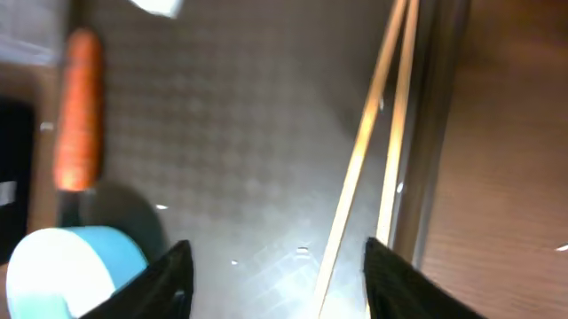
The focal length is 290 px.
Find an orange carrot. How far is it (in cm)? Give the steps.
Position in the image: (77, 149)
Opposite edges: (73, 190), (92, 32)
Size in pixels = √((92 − 73)² + (190 − 32)²) = 159 px
Actual size ≈ 13.5 cm
Depth = focal length × actual size / size in pixels = 290 × 13.5 / 159 = 24.6 cm
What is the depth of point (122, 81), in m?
0.240
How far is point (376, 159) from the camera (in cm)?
17.8
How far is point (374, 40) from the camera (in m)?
0.174
